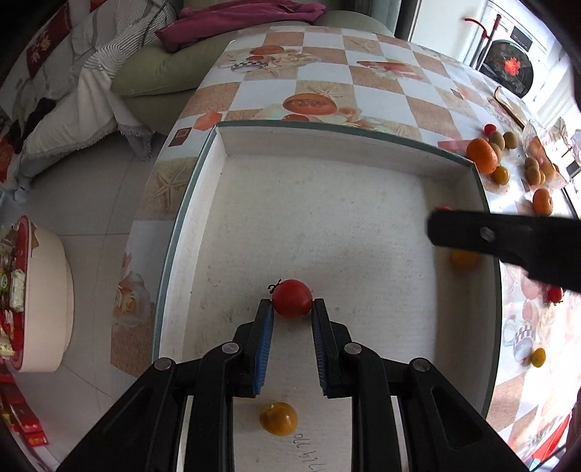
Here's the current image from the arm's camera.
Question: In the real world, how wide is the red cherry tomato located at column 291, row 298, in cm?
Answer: 2.2 cm

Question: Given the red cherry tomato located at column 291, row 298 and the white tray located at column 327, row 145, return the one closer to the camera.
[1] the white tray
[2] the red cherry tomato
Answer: 2

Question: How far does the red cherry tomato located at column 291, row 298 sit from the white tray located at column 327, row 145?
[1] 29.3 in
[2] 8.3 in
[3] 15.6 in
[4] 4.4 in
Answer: 4

